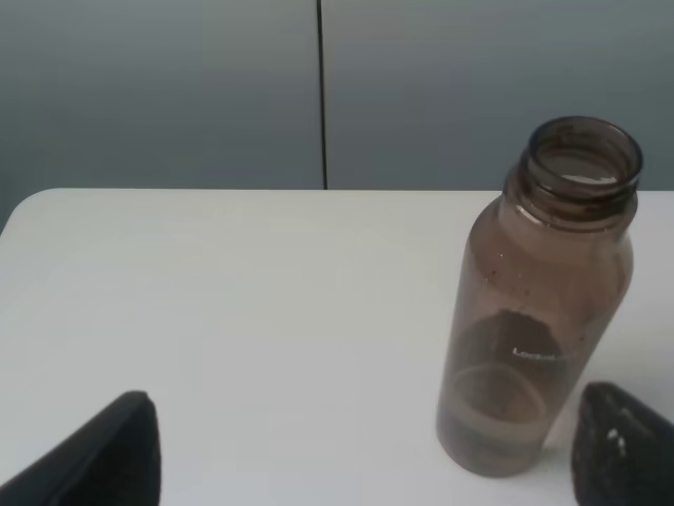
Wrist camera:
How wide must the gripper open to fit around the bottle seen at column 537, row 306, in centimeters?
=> 6.3 cm.
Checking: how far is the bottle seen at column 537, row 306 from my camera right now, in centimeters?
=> 24.9 cm.
